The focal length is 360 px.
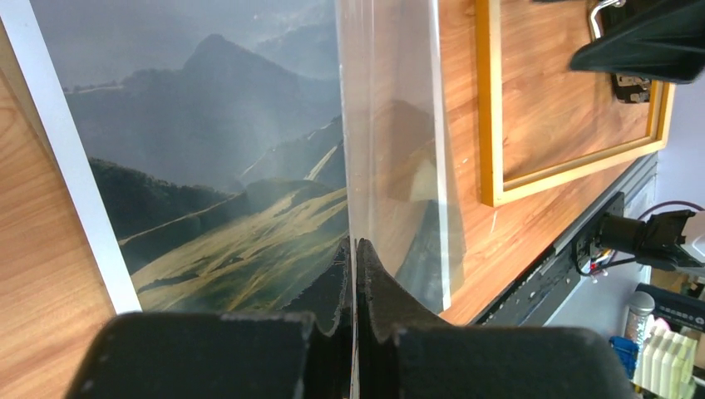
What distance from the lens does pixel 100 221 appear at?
0.202m

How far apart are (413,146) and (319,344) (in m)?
0.313

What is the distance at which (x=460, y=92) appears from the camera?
37.0 cm

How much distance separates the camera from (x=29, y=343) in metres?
0.196

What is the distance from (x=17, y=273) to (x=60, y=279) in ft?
0.059

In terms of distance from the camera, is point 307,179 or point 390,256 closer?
point 307,179

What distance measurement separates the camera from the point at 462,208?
0.408 meters

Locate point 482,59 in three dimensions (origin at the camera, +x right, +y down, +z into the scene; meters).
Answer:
(0.128, -0.149, 0.370)

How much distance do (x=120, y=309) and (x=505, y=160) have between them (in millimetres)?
415

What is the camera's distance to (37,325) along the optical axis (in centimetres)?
19.7

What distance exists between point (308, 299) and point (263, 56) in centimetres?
20.3

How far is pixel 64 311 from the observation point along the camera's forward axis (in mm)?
203

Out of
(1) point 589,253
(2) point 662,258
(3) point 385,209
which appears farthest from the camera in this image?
(1) point 589,253

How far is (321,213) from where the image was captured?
29.1cm

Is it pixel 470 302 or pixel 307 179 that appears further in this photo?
pixel 470 302

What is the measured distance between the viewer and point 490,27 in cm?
35.3

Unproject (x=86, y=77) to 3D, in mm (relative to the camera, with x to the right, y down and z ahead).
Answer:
(-143, -66, 186)
